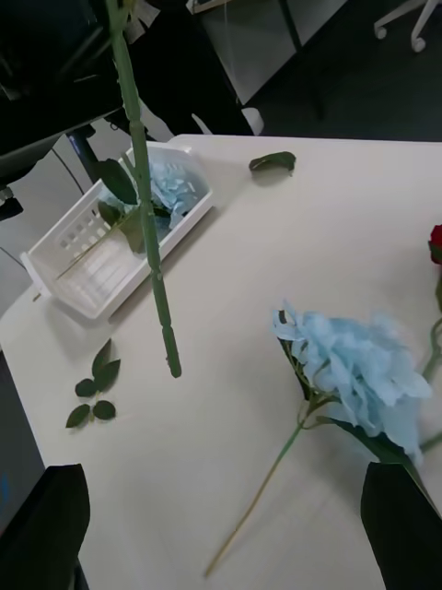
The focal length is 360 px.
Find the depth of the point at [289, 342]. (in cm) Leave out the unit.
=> 31.3
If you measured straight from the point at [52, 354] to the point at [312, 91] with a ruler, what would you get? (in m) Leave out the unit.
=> 2.040
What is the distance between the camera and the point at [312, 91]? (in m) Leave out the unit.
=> 2.040
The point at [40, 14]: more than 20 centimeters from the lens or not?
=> No
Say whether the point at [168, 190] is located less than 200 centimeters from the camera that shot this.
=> Yes
